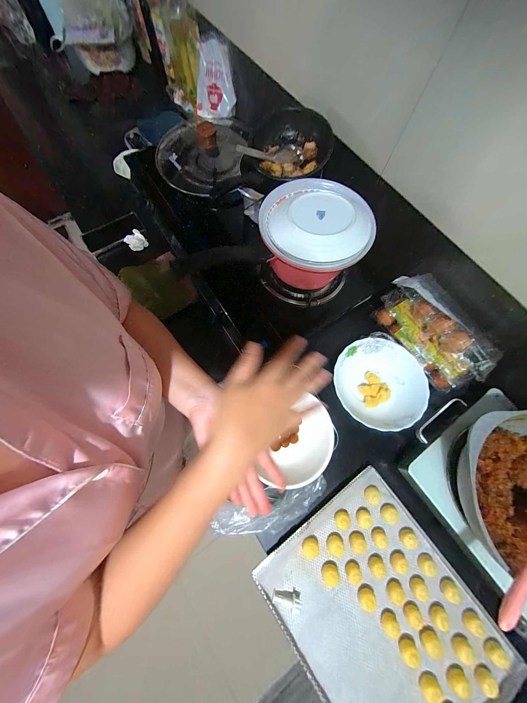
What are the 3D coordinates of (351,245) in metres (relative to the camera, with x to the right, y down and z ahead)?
(0.141, -0.171, 0.366)

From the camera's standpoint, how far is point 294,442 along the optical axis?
467mm

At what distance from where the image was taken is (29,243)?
16.7 centimetres

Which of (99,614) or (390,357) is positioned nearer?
(99,614)

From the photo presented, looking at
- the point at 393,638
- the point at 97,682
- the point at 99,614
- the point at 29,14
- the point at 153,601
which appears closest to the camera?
the point at 99,614

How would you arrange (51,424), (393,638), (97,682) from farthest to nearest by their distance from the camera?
(97,682)
(393,638)
(51,424)

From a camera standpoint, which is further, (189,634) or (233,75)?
(189,634)

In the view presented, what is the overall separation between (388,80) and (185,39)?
2.497ft

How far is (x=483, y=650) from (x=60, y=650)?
0.668 m

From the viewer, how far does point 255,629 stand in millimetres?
1190

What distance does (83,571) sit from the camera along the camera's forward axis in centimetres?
18.2

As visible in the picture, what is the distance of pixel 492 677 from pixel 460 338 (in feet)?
1.926

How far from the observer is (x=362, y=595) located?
41.0cm

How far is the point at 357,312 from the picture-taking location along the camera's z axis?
1.922 ft

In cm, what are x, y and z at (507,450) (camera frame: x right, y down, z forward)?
(40.4, 16.4, 37.8)

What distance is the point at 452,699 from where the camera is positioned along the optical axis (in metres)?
0.384

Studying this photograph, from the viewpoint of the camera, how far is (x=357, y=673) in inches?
15.47

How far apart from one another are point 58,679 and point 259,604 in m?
1.586

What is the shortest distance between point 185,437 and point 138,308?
0.817ft

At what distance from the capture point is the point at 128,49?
2.787ft

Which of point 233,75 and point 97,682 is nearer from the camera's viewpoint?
point 233,75

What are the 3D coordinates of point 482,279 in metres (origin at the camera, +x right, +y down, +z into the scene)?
(0.397, -0.131, 0.415)

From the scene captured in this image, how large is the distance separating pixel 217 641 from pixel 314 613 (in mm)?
1316
